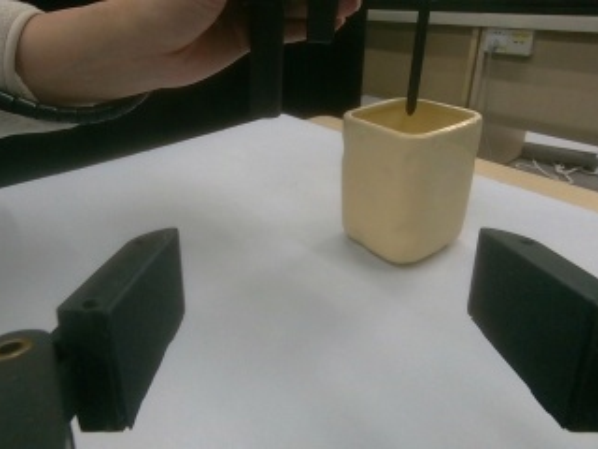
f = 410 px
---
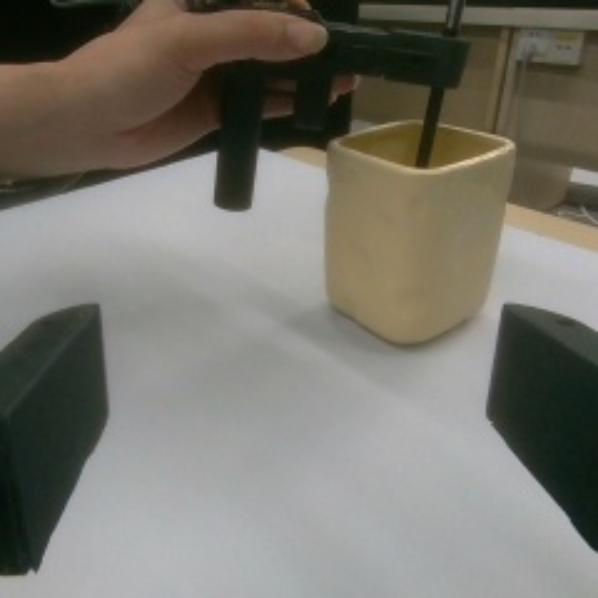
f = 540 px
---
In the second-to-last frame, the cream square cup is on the right.
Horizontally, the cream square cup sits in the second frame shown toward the right.
